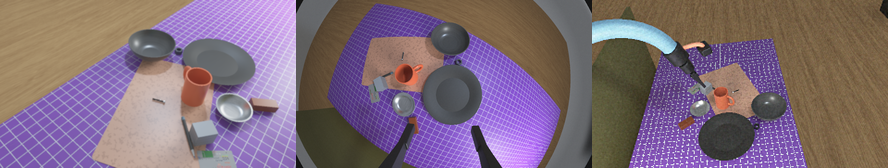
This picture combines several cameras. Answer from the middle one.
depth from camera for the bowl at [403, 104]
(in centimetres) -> Depth: 39.9 cm.
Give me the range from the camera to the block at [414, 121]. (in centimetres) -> 37.7 cm, roughly.
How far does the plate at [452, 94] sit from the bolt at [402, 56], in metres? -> Roughly 0.272 m.
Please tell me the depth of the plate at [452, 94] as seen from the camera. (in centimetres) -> Approximately 41.7 cm.
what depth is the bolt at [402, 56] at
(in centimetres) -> 41.1 cm, roughly.
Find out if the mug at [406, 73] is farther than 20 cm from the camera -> Yes
